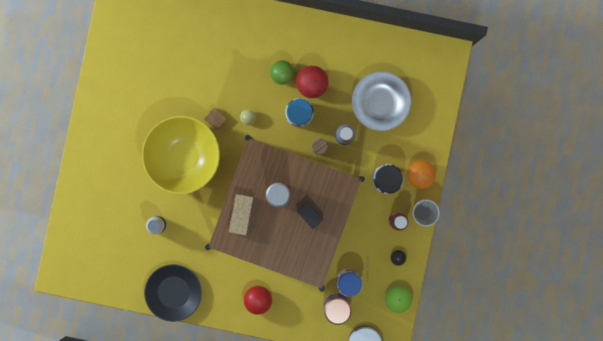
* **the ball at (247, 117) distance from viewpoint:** 3.2 metres
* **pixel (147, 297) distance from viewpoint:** 3.2 metres
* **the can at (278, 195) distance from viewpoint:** 2.8 metres
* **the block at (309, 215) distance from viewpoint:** 2.9 metres
